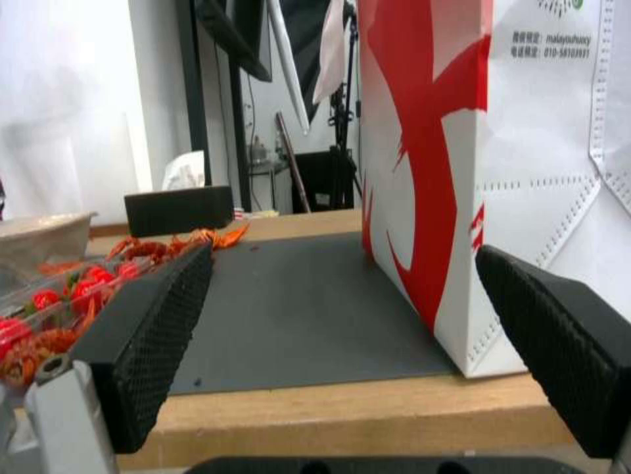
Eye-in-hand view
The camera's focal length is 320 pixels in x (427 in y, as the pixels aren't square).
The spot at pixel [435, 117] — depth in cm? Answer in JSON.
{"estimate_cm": 21.9}
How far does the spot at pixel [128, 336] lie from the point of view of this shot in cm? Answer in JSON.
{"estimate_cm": 7.3}
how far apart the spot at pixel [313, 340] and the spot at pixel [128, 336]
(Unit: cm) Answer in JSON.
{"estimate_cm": 21.4}
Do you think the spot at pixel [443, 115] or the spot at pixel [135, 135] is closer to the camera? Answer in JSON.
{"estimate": "spot at pixel [443, 115]"}
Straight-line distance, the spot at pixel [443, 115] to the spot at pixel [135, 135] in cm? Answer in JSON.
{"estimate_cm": 82.5}
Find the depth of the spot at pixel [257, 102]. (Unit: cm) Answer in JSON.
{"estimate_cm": 267.1}
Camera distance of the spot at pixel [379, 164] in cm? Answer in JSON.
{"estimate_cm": 31.9}
